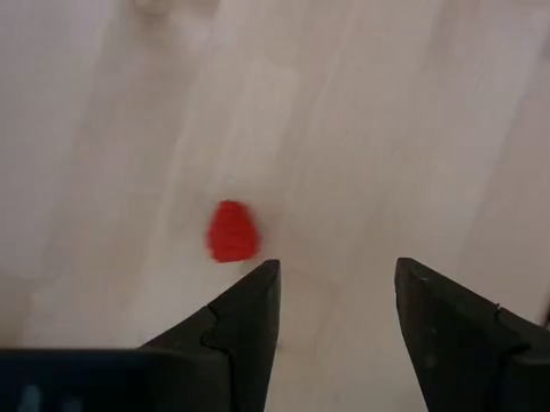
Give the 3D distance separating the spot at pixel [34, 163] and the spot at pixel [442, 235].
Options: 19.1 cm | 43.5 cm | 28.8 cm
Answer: 19.1 cm
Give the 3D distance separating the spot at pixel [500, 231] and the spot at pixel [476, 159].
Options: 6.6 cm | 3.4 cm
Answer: 3.4 cm
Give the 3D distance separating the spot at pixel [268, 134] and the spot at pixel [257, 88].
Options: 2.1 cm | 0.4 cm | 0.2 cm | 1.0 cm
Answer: 2.1 cm
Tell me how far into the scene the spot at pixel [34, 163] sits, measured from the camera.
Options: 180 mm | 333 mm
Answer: 180 mm
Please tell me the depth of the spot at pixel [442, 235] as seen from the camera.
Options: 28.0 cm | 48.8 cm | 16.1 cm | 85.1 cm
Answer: 16.1 cm
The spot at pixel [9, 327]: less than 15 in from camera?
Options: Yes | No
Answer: Yes
